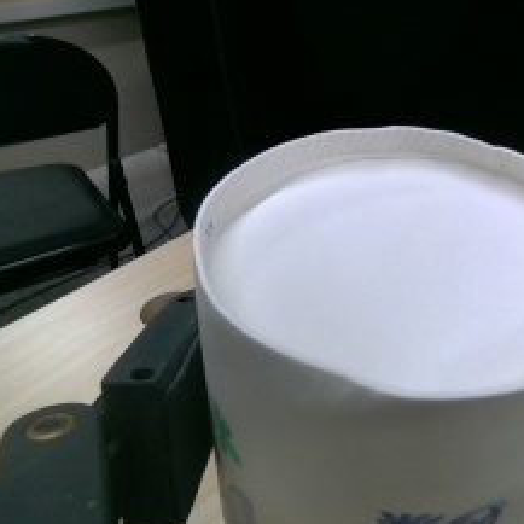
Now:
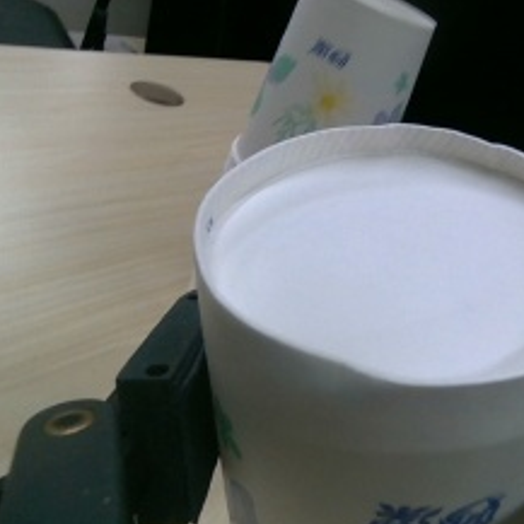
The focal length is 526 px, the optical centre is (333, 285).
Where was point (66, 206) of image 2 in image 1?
out of view
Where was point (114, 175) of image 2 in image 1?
hidden
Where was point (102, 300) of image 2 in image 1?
out of view
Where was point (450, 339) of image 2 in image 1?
moved
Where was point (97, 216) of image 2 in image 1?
out of view
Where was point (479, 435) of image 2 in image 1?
on the gripper
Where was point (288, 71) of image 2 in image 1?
out of view
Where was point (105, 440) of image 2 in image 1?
on the gripper
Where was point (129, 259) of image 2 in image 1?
out of view
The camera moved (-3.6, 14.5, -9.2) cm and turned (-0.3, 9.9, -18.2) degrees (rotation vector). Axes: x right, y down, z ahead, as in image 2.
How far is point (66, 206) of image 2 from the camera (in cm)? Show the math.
In image 1: out of view, so can't triangulate
Depth by eye: about 31.8 cm
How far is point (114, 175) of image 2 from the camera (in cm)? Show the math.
In image 1: hidden, so can't triangulate
Depth by eye: about 36.3 cm
